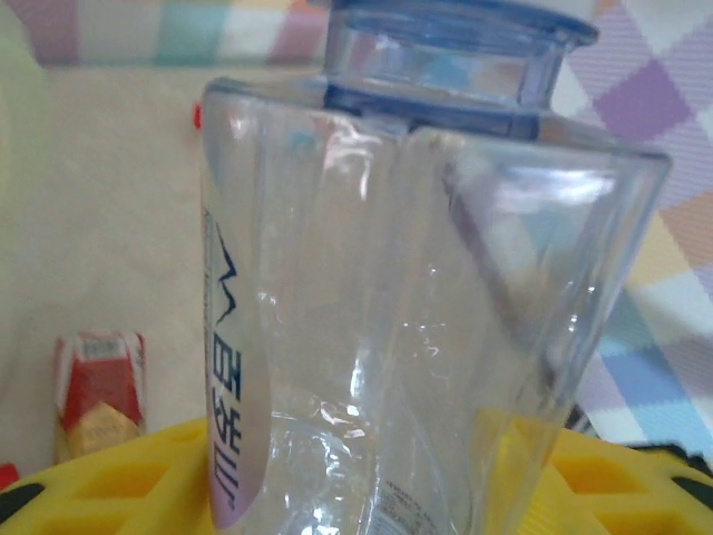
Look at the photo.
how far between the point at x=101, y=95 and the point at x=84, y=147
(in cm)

8cm.

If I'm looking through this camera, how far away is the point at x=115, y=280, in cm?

44cm.

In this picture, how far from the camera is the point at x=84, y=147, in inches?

19in.

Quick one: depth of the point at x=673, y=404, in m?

0.64m.

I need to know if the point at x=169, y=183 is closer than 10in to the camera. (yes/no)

No.

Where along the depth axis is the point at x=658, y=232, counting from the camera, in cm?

59cm.

